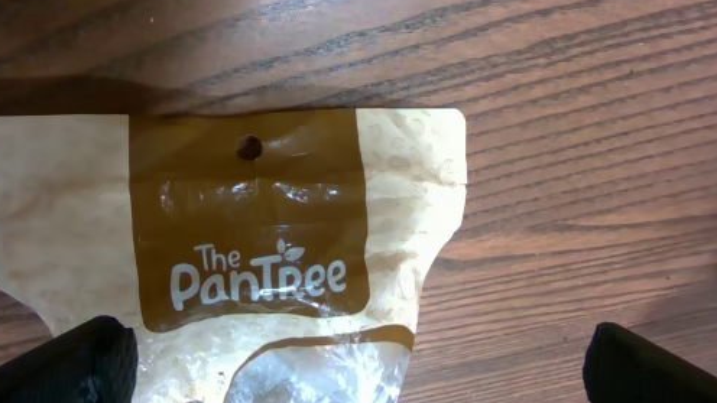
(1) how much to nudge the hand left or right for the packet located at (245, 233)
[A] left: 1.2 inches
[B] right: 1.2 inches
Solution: A
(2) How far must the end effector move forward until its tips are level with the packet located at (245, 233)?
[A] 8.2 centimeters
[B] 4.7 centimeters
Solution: B
